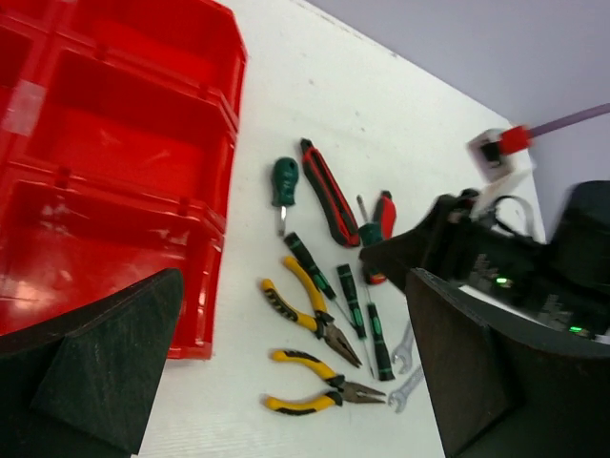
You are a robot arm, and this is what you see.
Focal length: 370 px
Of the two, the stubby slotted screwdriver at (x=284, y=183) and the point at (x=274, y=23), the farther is the point at (x=274, y=23).
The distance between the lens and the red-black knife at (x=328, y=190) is 19.1 inches.
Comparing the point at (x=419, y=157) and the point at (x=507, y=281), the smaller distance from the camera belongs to the point at (x=507, y=281).
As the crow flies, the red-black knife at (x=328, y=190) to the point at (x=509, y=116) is 25.0 inches.
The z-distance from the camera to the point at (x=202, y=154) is 16.3 inches.
